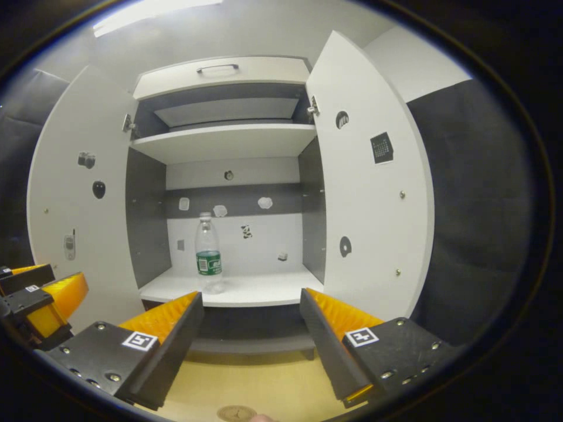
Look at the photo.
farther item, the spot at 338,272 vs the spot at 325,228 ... the spot at 325,228
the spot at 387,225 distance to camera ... 23.3 centimeters
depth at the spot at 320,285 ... 46.8 centimeters
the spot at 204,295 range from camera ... 39.7 centimeters
